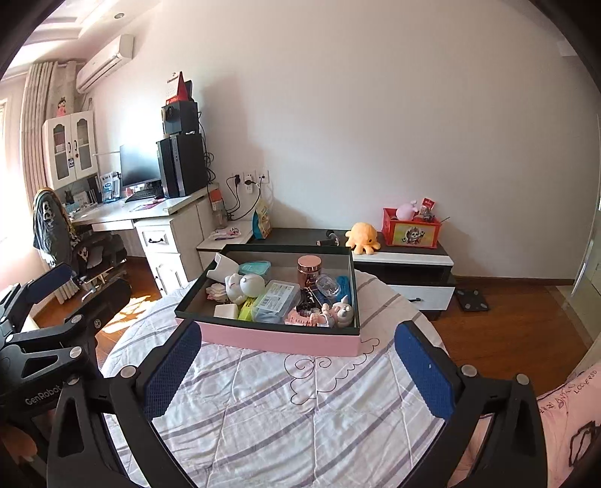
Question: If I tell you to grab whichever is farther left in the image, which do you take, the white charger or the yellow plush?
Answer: the white charger

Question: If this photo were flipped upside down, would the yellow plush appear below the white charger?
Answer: yes

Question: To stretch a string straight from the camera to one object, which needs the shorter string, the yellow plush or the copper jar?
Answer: the copper jar

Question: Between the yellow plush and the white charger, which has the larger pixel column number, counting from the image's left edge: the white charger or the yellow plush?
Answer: the yellow plush

